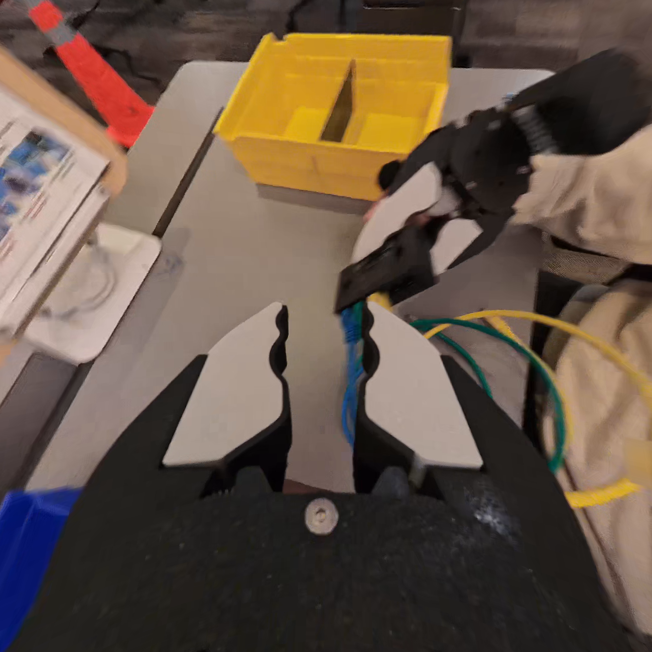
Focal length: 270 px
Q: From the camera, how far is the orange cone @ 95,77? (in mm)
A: 1339 mm
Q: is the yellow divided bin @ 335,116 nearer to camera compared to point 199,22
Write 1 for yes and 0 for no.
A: 1
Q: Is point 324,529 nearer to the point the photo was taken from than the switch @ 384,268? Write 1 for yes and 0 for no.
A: 1
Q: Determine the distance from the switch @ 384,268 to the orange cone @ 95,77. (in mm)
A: 2006 mm
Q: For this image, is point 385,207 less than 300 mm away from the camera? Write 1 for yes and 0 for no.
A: 1
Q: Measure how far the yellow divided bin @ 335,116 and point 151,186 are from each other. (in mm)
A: 361 mm
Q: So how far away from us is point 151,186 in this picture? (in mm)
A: 515 mm
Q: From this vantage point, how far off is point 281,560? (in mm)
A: 44 mm
